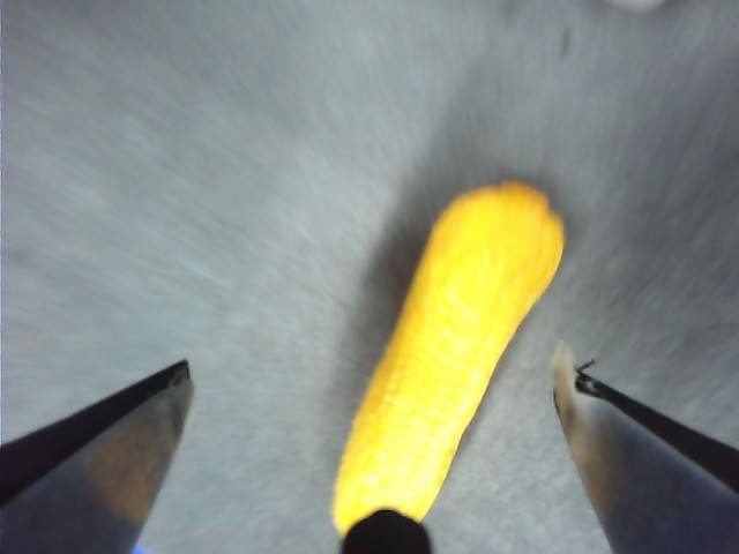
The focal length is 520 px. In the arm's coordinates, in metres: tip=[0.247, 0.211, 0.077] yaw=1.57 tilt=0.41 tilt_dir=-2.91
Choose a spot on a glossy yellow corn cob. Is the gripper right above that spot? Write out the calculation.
Glossy yellow corn cob: at (456, 359)
Where the gripper would land: (385, 362)
Offset right in the image ≈ 0.021 m
Offset up in the image ≈ 0.003 m
Image right, in the arm's axes = (cos(yaw), sin(yaw)) = (cos(1.57), sin(1.57)) = (0.001, 1.000)
Image up, in the arm's axes = (-sin(yaw), cos(yaw)) = (-1.000, 0.001)
Move = offset right · image right + offset up · image up = 0.021 · (0.001, 1.000) + 0.003 · (-1.000, 0.001) = (-0.003, 0.021) m
Target = tip + move = (0.247, 0.211) + (-0.003, 0.021) = (0.244, 0.232) m
Distance to move = √((-0.003)² + 0.021²) = 0.021 m
Lined up (within 0.02 m)? 0.021 ≥ 0.02, so no
